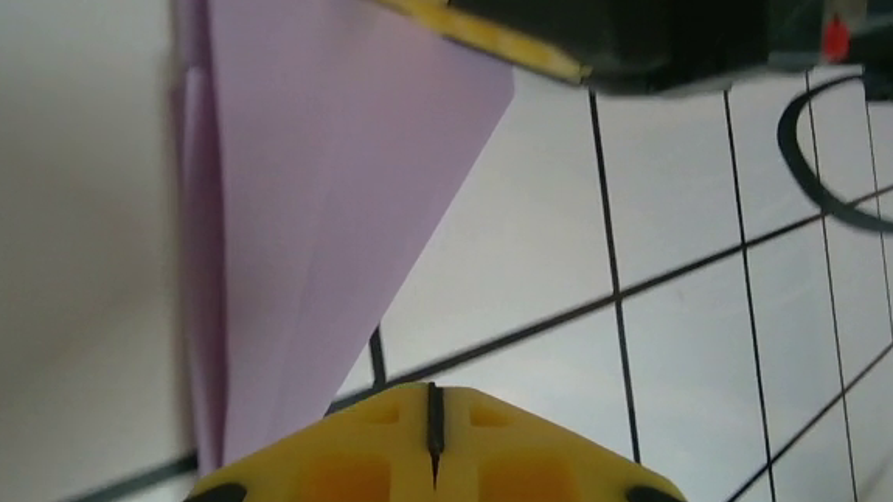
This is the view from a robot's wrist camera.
Operator: my fingertips and the paper located at (339, 123): how far apart? Use centimeters. Round it. Number only.
Robot: 8
